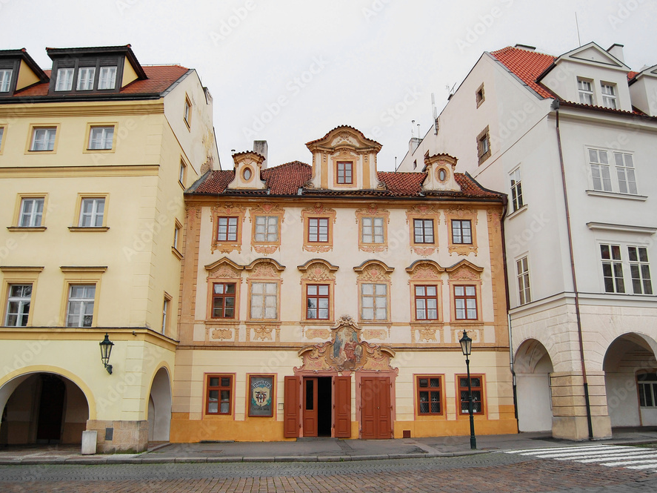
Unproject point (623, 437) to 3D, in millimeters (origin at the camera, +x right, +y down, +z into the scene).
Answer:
(10212, 6595, 18898)

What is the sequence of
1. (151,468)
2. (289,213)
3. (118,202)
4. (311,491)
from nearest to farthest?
(311,491), (151,468), (118,202), (289,213)

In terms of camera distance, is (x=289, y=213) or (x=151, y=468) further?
(x=289, y=213)

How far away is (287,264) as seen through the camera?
76.3 ft

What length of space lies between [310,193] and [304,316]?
210 inches

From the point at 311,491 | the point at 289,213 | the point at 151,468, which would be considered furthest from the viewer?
the point at 289,213

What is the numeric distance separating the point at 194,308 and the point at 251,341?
277 centimetres

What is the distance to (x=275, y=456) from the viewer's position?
16764mm

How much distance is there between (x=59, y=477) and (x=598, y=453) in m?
14.5

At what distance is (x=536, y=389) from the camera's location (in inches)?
887

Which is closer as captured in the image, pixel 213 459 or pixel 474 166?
pixel 213 459

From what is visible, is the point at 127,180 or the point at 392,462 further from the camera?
the point at 127,180

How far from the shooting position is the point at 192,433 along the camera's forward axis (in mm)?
21230

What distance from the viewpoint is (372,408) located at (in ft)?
71.5

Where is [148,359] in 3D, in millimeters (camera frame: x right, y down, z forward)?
(-6267, 3920, 18980)

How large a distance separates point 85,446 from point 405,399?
466 inches

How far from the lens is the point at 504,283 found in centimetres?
2351

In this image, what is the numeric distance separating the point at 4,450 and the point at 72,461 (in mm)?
4444

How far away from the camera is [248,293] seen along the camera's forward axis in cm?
2287

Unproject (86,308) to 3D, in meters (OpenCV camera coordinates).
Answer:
(-8.55, 2.20, 19.24)

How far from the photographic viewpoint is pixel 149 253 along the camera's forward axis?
1940 cm

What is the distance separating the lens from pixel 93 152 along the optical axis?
67.7ft

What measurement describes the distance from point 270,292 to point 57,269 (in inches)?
320
